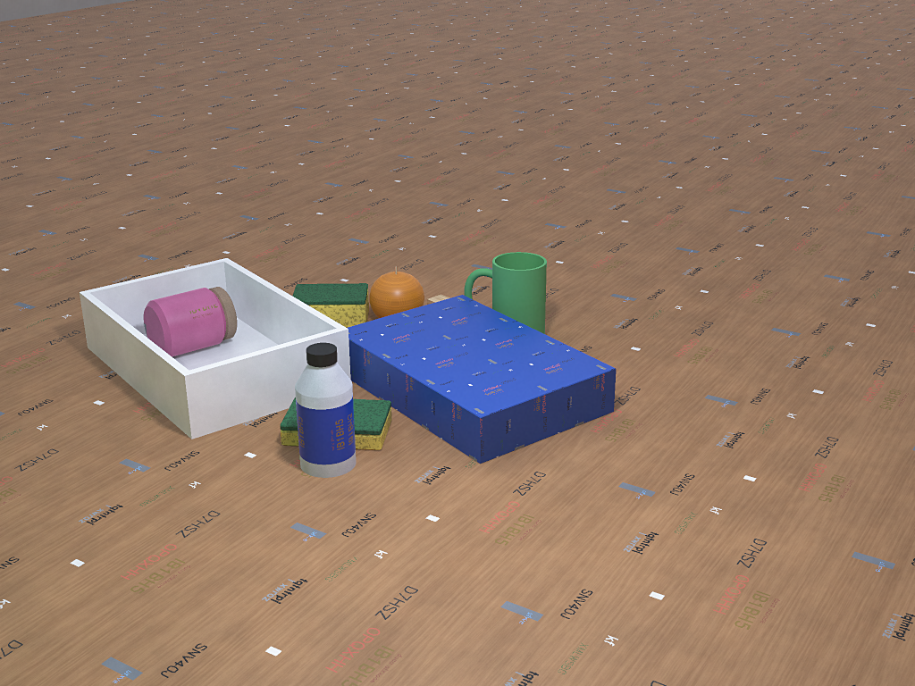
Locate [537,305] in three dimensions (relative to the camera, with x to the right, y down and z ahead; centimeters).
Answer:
(9.8, -4.7, 143.4)

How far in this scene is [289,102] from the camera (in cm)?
274.4

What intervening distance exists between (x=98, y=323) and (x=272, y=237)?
1.611 feet

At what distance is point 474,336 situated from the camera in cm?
135.0

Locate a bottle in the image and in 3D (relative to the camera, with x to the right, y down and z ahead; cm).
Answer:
(325, 414), at (-12.9, 7.0, 113.7)

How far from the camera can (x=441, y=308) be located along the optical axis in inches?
56.21

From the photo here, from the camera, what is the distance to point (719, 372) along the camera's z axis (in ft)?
4.538

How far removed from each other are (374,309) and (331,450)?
379mm

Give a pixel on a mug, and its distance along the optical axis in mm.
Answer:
(516, 287), 1416 mm

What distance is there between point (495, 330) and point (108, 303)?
19.14 inches

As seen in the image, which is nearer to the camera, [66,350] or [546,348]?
[546,348]

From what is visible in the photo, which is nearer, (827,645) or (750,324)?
(827,645)

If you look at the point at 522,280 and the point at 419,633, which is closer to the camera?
the point at 419,633

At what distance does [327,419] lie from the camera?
1.139 m

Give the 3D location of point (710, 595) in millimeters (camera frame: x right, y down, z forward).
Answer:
(214, 213, 984)

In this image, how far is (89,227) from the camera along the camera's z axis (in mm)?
1898

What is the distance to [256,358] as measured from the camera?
4.123 feet

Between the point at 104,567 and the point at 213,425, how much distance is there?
0.254 meters

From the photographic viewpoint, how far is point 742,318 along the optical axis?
1532 mm
